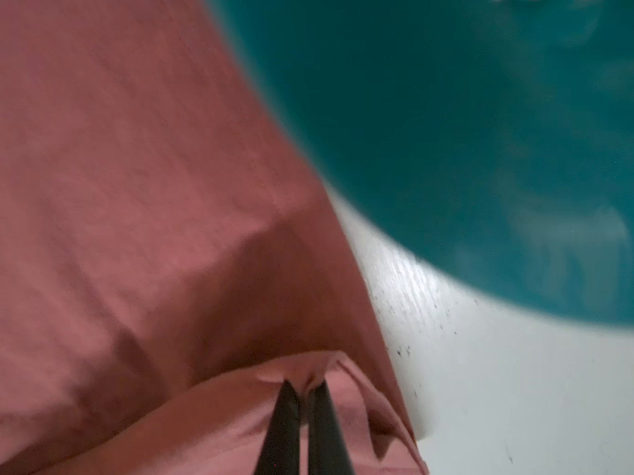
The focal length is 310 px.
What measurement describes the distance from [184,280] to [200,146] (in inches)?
2.22

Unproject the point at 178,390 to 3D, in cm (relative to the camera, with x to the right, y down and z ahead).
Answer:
(-7.0, 7.2, 15.6)

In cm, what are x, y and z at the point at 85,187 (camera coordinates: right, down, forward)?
(-9.4, -1.9, 12.0)

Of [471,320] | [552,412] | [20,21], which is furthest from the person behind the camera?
[552,412]

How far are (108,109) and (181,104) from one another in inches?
1.10

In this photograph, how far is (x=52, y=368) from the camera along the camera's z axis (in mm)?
148

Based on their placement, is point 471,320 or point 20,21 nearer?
point 20,21

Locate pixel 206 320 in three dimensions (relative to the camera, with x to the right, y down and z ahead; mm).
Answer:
(-52, 36, 144)

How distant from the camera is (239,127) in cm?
11.6

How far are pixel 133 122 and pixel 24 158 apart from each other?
0.048 meters

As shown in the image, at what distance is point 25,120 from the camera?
0.361 feet

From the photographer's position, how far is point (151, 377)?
0.500 feet

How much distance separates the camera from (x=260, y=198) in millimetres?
126

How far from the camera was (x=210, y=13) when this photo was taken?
10.2cm

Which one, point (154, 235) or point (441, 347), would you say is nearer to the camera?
point (154, 235)

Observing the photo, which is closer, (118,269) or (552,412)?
(118,269)

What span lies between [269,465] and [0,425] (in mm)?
190

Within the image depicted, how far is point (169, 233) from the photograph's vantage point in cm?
12.8

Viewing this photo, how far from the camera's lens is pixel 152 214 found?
4.93 inches

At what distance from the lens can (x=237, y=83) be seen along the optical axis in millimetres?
111

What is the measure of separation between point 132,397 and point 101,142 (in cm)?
12.0

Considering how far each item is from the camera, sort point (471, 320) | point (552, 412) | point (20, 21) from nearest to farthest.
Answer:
point (20, 21)
point (471, 320)
point (552, 412)
